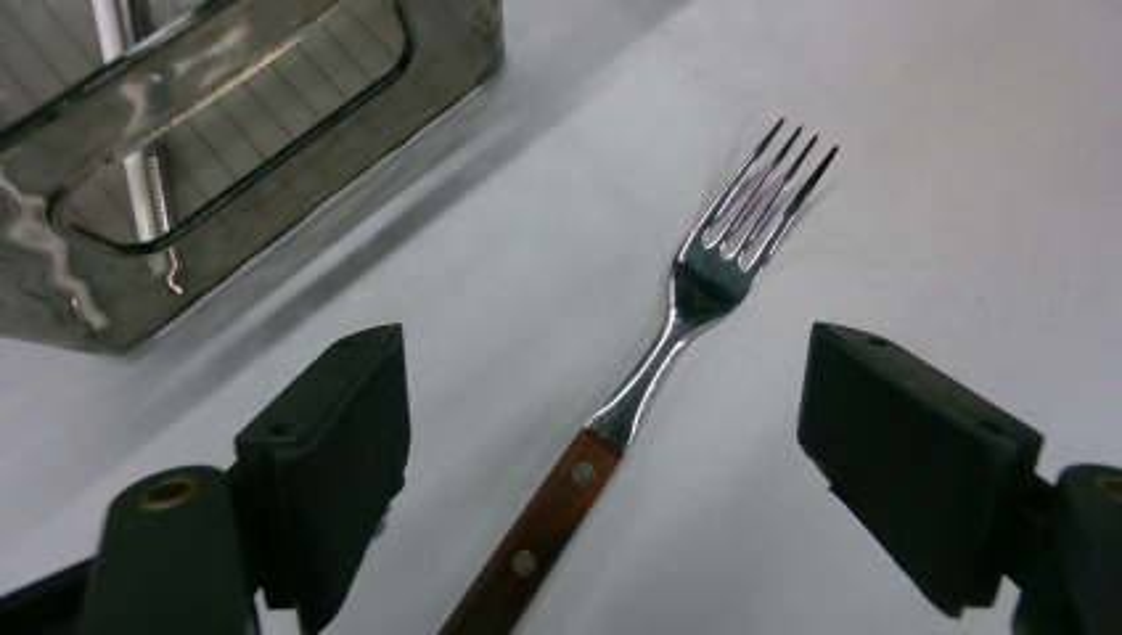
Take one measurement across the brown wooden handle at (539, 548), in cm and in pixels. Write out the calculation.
Actual span: about 1.4 cm
Edge pixels: (512, 530), (556, 560)
Span in the image = sqrt((556 - 512)^2 + (560 - 530)^2) = 53 px
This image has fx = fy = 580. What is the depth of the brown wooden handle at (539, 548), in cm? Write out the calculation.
Depth = focal length * actual span / span in the image = 580 * 1.4 / 53 = 15.3 cm
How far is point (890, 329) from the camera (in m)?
0.170
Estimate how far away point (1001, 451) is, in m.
0.063
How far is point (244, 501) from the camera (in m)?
0.065
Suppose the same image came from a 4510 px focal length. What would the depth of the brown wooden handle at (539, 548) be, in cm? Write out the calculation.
Depth = focal length * actual span / span in the image = 4510 * 1.4 / 53 = 119.1 cm
